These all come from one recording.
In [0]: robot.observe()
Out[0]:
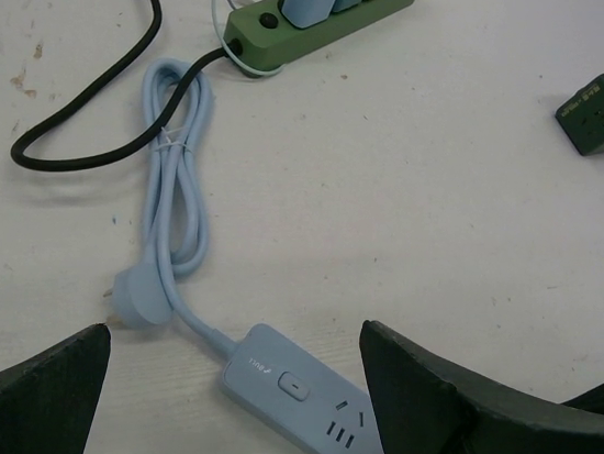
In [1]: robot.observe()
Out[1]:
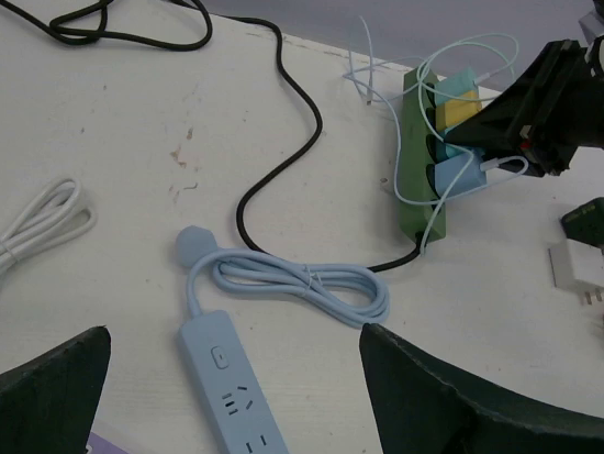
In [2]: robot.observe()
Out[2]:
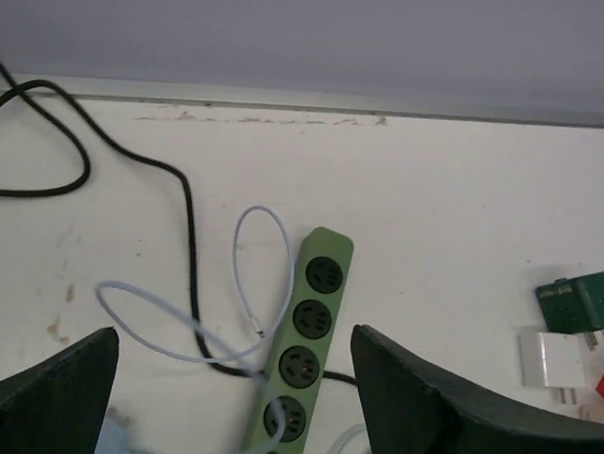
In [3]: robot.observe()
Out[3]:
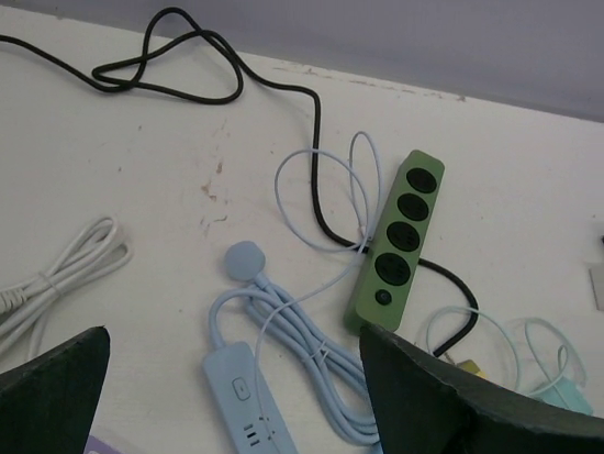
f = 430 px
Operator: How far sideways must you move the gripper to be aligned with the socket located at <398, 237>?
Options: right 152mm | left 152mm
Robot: right 152mm
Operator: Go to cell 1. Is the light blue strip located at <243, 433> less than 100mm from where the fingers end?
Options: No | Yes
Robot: No
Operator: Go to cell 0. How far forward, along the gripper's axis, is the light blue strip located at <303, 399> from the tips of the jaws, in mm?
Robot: 20mm.
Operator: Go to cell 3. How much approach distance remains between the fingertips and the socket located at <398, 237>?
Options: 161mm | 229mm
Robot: 229mm
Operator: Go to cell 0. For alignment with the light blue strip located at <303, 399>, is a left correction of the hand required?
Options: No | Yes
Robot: No
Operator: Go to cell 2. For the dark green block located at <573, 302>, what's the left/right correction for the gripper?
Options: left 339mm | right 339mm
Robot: right 339mm
